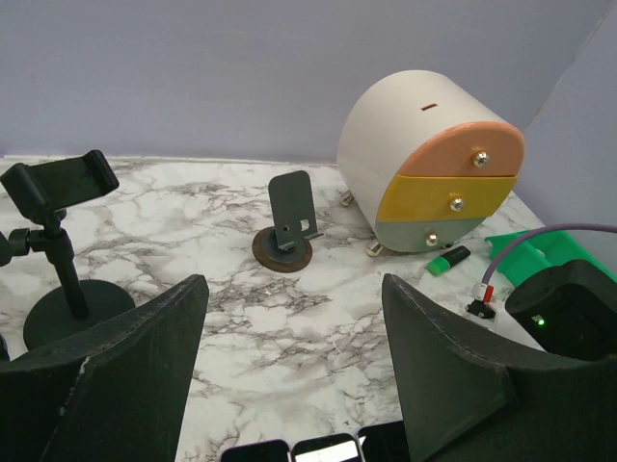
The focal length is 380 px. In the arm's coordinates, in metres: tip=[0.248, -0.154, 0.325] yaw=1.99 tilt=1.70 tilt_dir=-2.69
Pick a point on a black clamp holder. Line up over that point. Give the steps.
Black clamp holder: pixel (41, 190)
Spot straight below the gripper: below the picture
Gap right in the picture ~ -0.168 m
Gap up in the picture ~ 0.120 m
Picture right, in the arm's axes = (cos(yaw), sin(yaw)) = (cos(1.99), sin(1.99)) = (-0.407, 0.913)
Picture up, in the arm's axes = (-sin(yaw), cos(yaw)) = (-0.913, -0.407)
Move = gap right * picture right + gap up * picture up = -0.168 * (-0.407, 0.913) + 0.120 * (-0.913, -0.407) = (-0.041, -0.202) m
New position = tip + move = (0.248, -0.154) + (-0.041, -0.202) = (0.207, -0.356) m
Length of the move = sqrt((-0.041)**2 + (-0.202)**2) = 0.206 m
Lined up already (within 0.02 m)? 0.206 >= 0.02, so no
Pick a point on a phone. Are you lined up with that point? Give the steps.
Phone: pixel (335, 448)
Spot straight below the gripper: below the picture
Gap right in the picture ~ 0.107 m
Gap up in the picture ~ 0.043 m
Picture right, in the arm's axes = (cos(yaw), sin(yaw)) = (cos(1.99), sin(1.99)) = (-0.407, 0.913)
Picture up, in the arm's axes = (-sin(yaw), cos(yaw)) = (-0.913, -0.407)
Move = gap right * picture right + gap up * picture up = 0.107 * (-0.407, 0.913) + 0.043 * (-0.913, -0.407) = (-0.083, 0.080) m
New position = tip + move = (0.248, -0.154) + (-0.083, 0.080) = (0.165, -0.074) m
Length of the move = sqrt((-0.083)**2 + 0.080**2) = 0.115 m
Lined up (within 0.02 m)? 0.115 >= 0.02, so no
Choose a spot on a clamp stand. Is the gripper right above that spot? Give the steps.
Clamp stand: pixel (281, 245)
Spot straight below the gripper: below the picture
Gap right in the picture ~ 0.028 m
Gap up in the picture ~ 0.283 m
Picture right, in the arm's axes = (cos(yaw), sin(yaw)) = (cos(1.99), sin(1.99)) = (-0.407, 0.913)
Picture up, in the arm's axes = (-sin(yaw), cos(yaw)) = (-0.913, -0.407)
Move = gap right * picture right + gap up * picture up = 0.028 * (-0.407, 0.913) + 0.283 * (-0.913, -0.407) = (-0.270, -0.090) m
New position = tip + move = (0.248, -0.154) + (-0.270, -0.090) = (-0.022, -0.244) m
Length of the move = sqrt((-0.270)**2 + (-0.090)**2) = 0.285 m
Lined up (within 0.02 m)? 0.285 >= 0.02, so no
